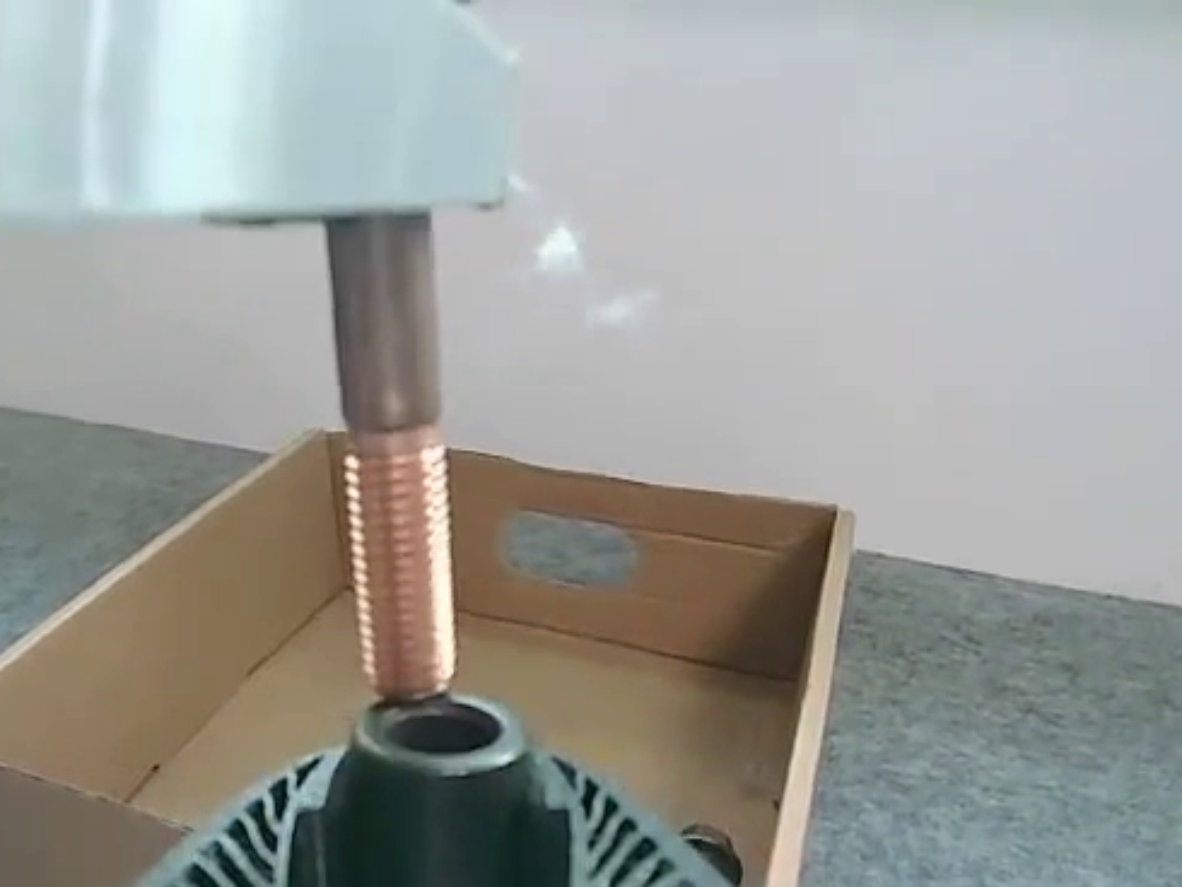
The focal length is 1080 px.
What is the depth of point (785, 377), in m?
0.44
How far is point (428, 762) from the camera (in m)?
0.11
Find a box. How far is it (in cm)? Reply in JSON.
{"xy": [201, 668], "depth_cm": 31.6}
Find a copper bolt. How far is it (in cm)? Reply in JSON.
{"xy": [394, 471], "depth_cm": 10.9}
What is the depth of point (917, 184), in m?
0.39
